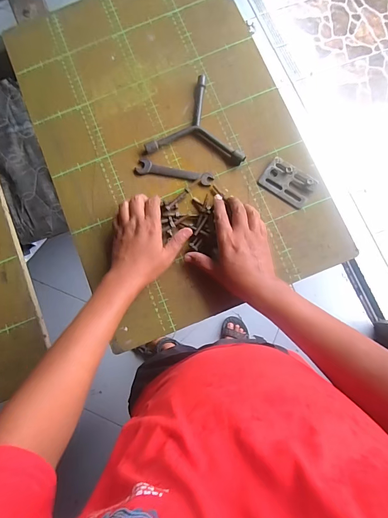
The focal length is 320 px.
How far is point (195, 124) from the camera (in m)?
0.512
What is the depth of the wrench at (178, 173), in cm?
51.2
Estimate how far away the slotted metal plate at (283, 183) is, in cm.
49.9
